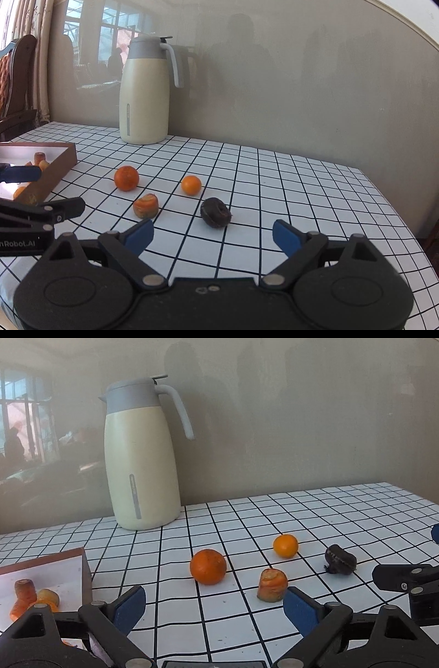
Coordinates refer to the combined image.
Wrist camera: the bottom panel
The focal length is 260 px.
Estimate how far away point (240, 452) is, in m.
0.557
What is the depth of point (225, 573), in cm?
30.9
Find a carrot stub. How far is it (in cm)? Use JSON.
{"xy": [272, 584], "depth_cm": 24.7}
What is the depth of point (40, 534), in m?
0.474
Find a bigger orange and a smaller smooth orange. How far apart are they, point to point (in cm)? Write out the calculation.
Bigger orange: at (208, 567), depth ~ 27.8 cm
Smaller smooth orange: at (285, 545), depth ~ 31.8 cm
Gap in the image plane ~ 9.8 cm
Depth gap = 31.8 - 27.8 = 4.0 cm
Straight-line distance = sqrt(gap in the image plane**2 + depth gap**2) = sqrt(9.8**2 + 4.0**2) = 10.6 cm
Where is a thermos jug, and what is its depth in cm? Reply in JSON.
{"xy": [142, 454], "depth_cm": 40.4}
